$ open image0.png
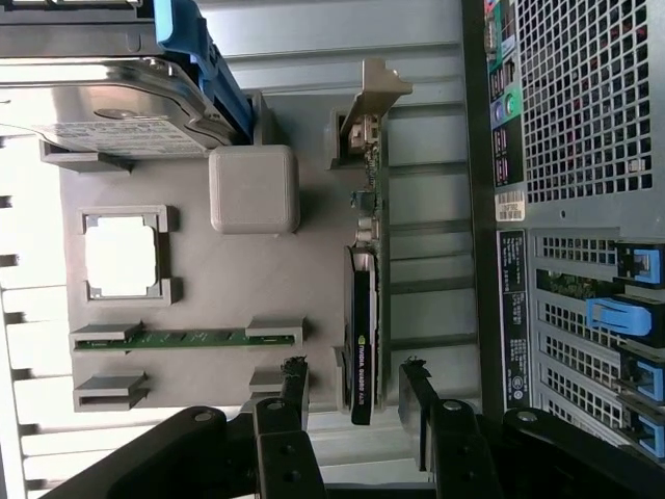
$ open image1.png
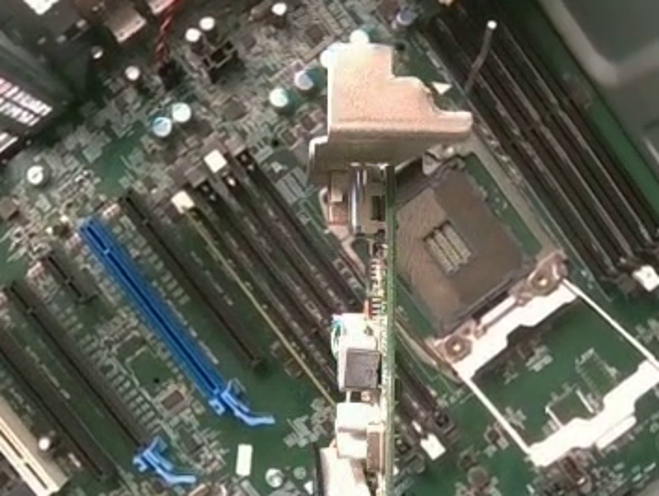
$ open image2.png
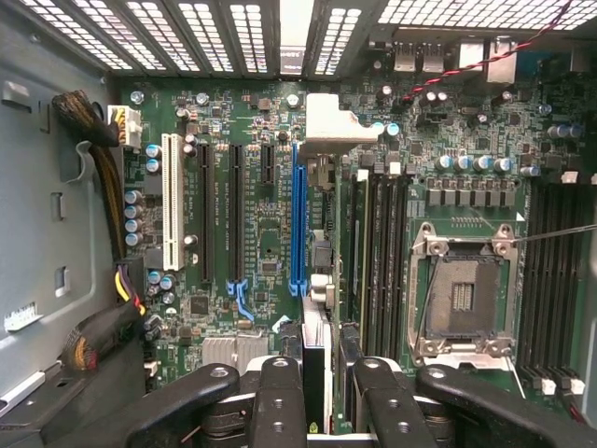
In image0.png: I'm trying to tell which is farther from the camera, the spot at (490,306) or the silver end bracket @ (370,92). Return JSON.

{"answer": "spot at (490,306)"}

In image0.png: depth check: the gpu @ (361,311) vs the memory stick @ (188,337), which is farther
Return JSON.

{"answer": "memory stick"}

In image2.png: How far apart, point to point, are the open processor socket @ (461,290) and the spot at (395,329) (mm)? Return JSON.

{"answer_mm": 53}

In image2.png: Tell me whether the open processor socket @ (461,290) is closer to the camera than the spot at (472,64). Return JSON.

{"answer": false}

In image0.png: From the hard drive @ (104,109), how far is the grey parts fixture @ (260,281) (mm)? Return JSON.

{"answer_mm": 146}

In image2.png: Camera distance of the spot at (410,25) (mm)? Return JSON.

{"answer_mm": 204}

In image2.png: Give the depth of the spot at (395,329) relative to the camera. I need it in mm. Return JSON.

{"answer_mm": 255}

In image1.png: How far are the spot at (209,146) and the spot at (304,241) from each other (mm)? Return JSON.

{"answer_mm": 56}

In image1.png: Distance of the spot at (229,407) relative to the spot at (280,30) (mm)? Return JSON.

{"answer_mm": 159}

